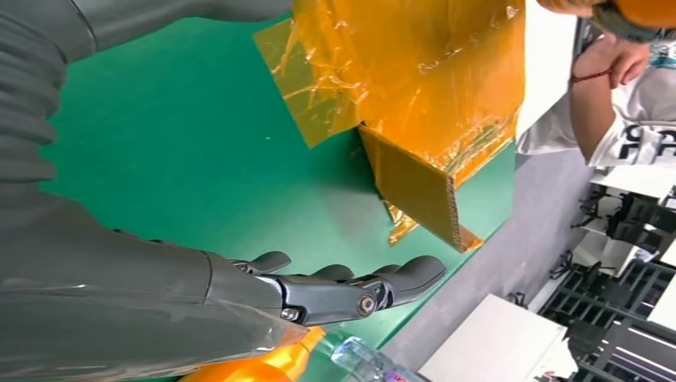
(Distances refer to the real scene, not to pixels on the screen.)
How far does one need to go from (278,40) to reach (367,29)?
10.0 centimetres

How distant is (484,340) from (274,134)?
279.6 centimetres

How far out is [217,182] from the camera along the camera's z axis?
281mm

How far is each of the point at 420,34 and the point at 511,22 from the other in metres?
0.22

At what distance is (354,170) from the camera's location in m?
0.39

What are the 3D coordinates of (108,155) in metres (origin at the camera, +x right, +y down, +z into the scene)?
(-0.148, -0.026, 0.221)

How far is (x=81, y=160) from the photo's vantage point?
21.2cm

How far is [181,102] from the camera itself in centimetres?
23.9

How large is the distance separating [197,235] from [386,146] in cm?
19.8

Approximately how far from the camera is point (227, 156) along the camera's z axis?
279 millimetres

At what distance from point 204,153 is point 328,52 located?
141 mm

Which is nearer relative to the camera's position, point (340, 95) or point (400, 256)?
point (340, 95)

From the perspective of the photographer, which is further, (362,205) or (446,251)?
(446,251)

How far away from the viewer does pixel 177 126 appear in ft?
0.80

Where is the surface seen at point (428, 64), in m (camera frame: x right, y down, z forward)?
(0.109, -0.157, 0.408)

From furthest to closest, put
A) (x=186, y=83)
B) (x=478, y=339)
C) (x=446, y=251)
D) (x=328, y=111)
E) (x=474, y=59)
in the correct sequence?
(x=478, y=339), (x=446, y=251), (x=474, y=59), (x=328, y=111), (x=186, y=83)

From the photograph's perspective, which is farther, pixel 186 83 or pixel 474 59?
pixel 474 59

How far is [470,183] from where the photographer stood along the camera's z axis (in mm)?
630

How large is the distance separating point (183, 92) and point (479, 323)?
293.8 cm

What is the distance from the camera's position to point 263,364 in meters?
0.33

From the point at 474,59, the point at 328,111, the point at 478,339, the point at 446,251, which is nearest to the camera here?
the point at 328,111

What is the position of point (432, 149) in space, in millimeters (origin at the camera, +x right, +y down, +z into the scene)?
(134, -65, 482)

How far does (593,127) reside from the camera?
97.4cm
